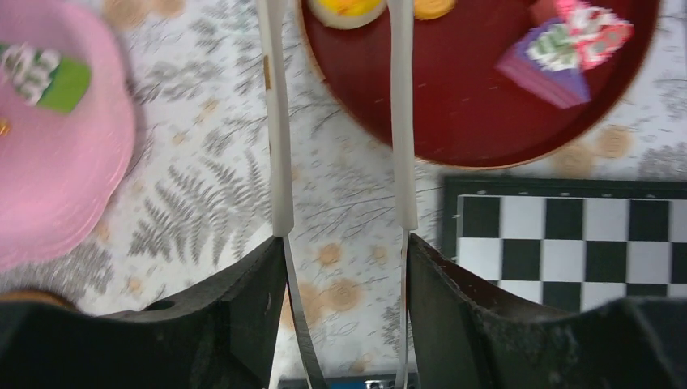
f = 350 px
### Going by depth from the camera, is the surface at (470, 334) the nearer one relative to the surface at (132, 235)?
yes

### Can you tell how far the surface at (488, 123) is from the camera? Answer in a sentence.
That's 309 mm.

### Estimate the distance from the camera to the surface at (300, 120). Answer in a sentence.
It's 315 mm away.

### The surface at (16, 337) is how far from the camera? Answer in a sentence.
It's 33 mm away.

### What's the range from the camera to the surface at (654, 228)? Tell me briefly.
About 293 mm.

